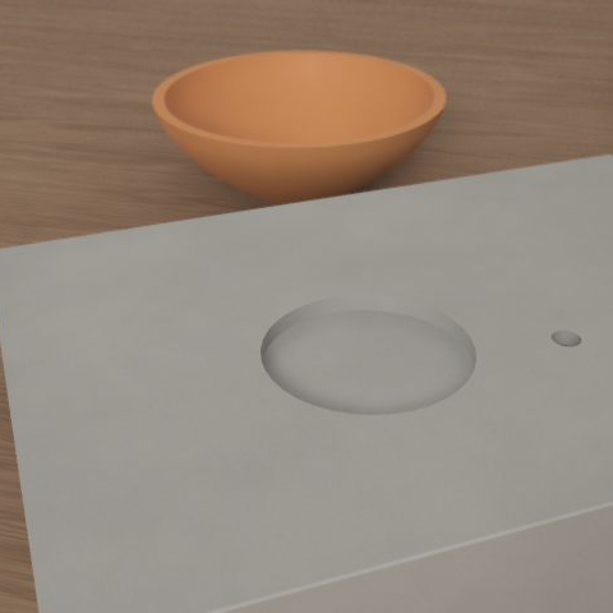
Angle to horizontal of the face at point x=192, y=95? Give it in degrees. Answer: 62
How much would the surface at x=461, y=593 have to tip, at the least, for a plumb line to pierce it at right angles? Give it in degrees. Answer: 90
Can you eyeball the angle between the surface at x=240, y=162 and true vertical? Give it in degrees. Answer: 30
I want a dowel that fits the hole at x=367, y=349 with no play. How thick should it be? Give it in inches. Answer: 2.1
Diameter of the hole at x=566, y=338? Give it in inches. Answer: 0.3
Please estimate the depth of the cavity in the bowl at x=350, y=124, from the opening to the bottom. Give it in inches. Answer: 1.5
